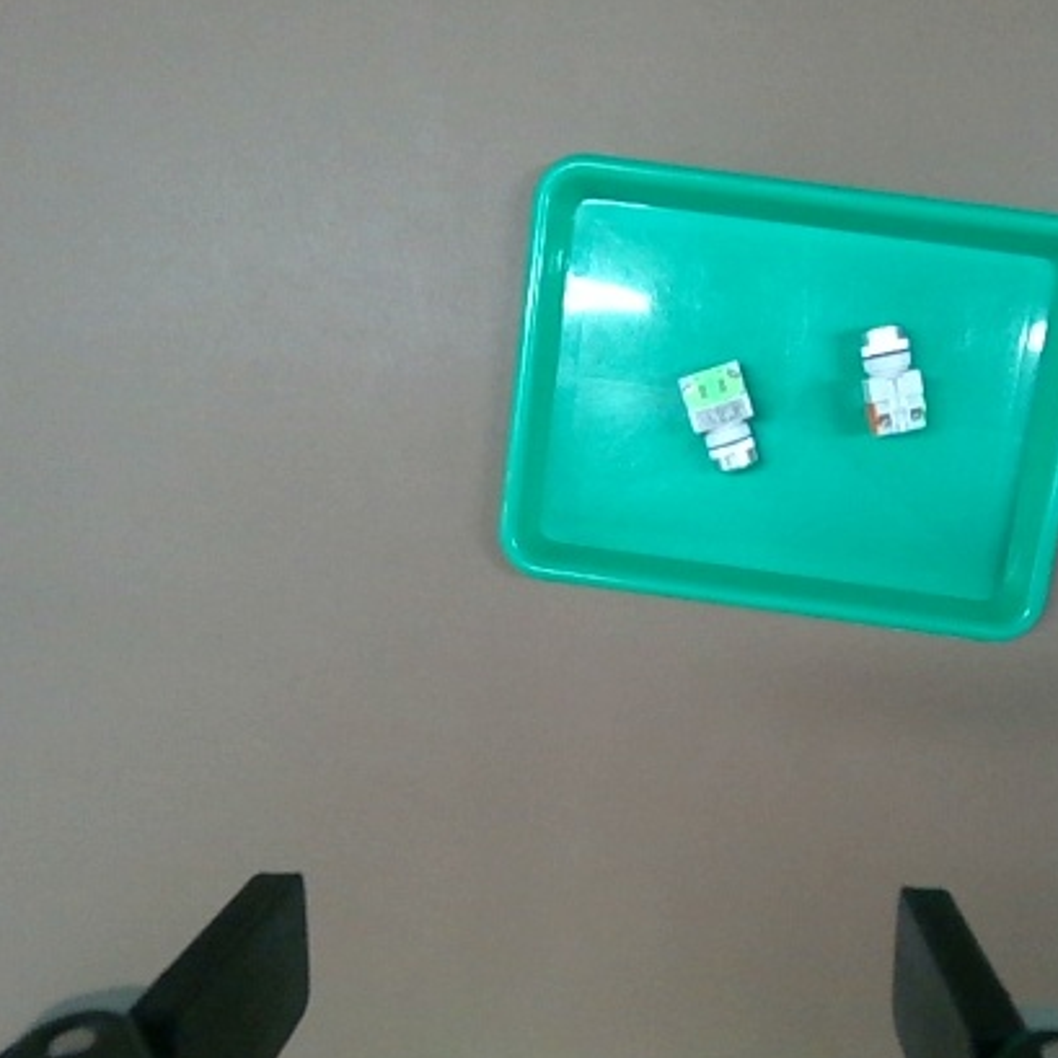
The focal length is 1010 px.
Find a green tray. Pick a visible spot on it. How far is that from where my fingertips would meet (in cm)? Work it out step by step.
Where the fingertips would meet: pixel (602, 943), depth ≈ 16.4 cm
Green tray: pixel (580, 490), depth ≈ 63.9 cm
Forward = object depth − fingertip depth = 63.9 − 16.4 = 47.5 cm
Right of the fingertips ≈ -4.3 cm
Down from the fingertips ≈ -11.0 cm
Distance = √(forward² + right² + down²) = √(47.5² + (-4.3)² + (-11.0)²) = 48.9 cm
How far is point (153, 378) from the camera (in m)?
0.635
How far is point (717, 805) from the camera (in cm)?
67.1
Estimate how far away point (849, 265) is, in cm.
60.6
